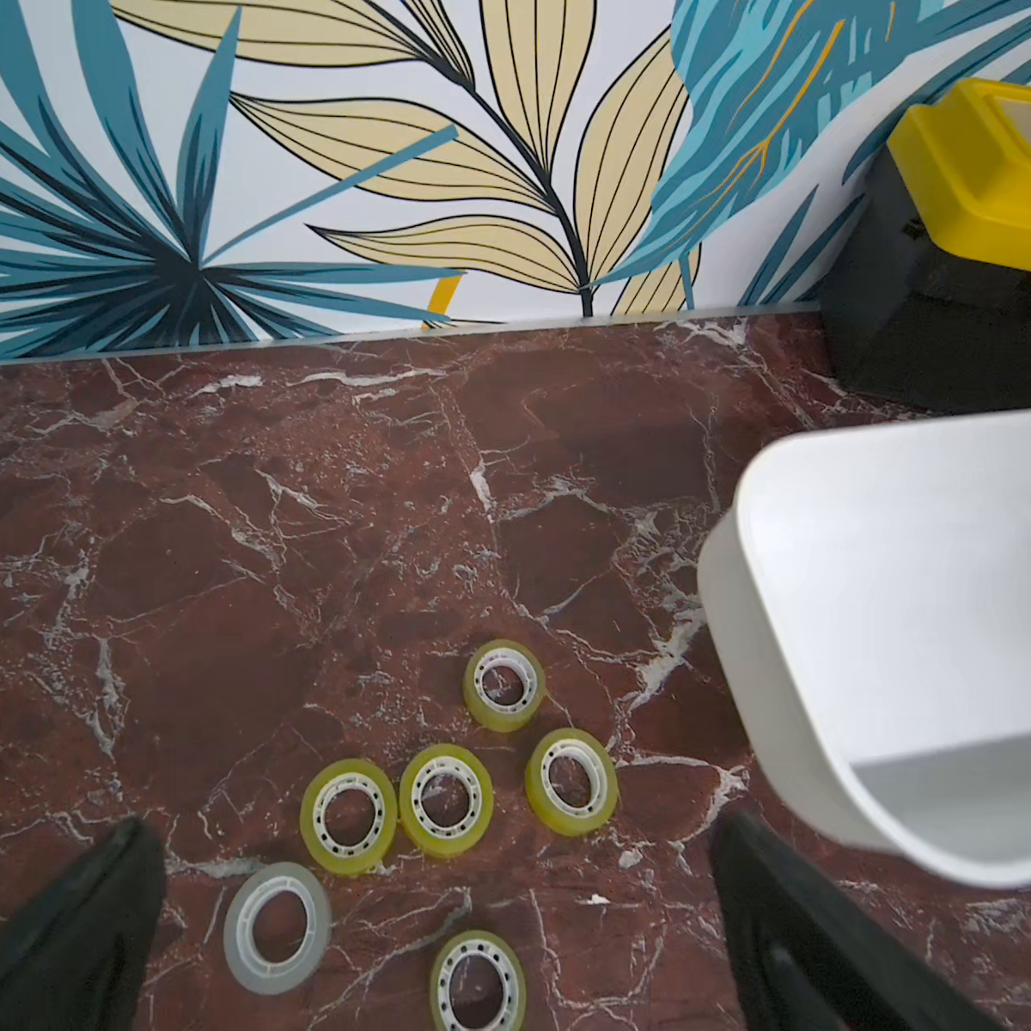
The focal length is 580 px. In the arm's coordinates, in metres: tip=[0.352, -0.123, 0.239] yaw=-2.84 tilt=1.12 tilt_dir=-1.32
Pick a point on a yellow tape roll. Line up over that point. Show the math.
Yellow tape roll: pixel (449, 760)
Going straight down, the gripper lands at: (385, 934)
Gap right in the picture ≈ 0.030 m
Gap up in the picture ≈ 0.069 m
Picture right, in the arm's axes = (cos(yaw), sin(yaw)) = (cos(-2.84), sin(-2.84)) = (-0.955, -0.297)
Picture up, in the arm's axes = (-sin(yaw), cos(yaw)) = (0.297, -0.955)
Move = gap right · picture right + gap up · picture up = 0.030 · (-0.955, -0.297) + 0.069 · (0.297, -0.955) = (-0.008, -0.075) m
Goal = tip + move = (0.352, -0.123) + (-0.008, -0.075) = (0.344, -0.198) m
Length of the move = √((-0.008)² + (-0.075)²) = 0.075 m
Lined up to begin with (within 0.02 m)? 0.075 ≥ 0.02, so no
